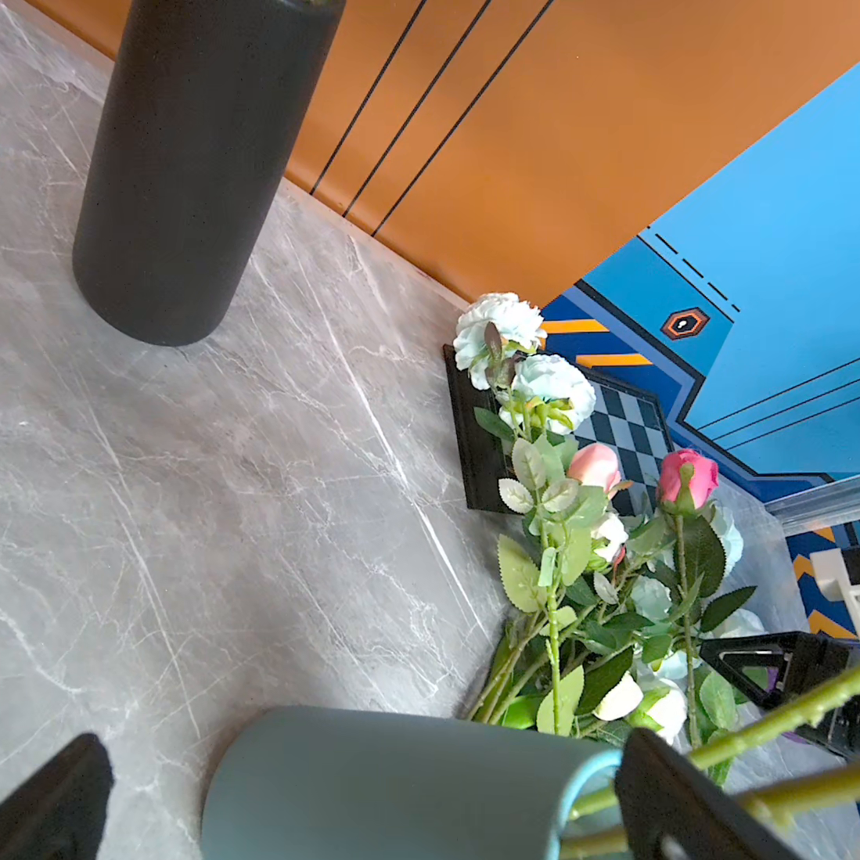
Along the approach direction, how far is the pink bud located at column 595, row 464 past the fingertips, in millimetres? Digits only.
330
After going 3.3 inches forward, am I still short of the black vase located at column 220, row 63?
yes
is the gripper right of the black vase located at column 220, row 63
yes
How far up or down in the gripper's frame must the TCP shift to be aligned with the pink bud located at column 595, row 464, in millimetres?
down by 114
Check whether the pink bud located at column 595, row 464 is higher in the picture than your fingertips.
yes
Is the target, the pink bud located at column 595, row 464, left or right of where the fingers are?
right
